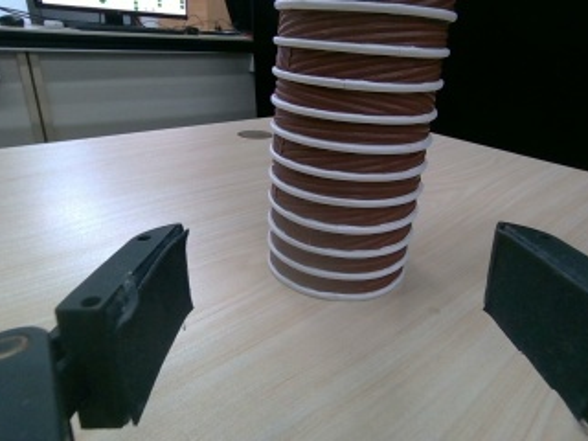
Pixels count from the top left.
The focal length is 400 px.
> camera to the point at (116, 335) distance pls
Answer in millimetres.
Estimated at 68 mm.
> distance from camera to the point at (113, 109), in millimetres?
Close to 1519 mm.
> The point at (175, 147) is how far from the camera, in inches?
Its depth is about 18.6 in.
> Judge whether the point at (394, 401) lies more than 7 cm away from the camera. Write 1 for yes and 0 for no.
1
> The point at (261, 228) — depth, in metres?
Somewhere near 0.295 m.
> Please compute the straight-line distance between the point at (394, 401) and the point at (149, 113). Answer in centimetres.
The distance is about 166.1 cm.
